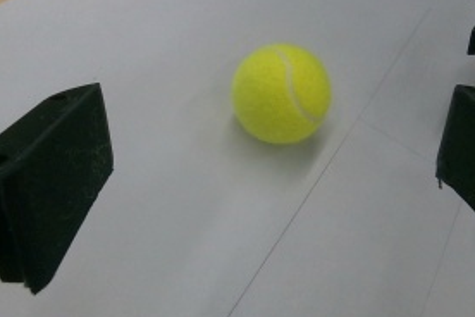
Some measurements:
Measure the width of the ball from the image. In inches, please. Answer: 2.5 inches
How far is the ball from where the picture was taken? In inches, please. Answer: 8.8 inches
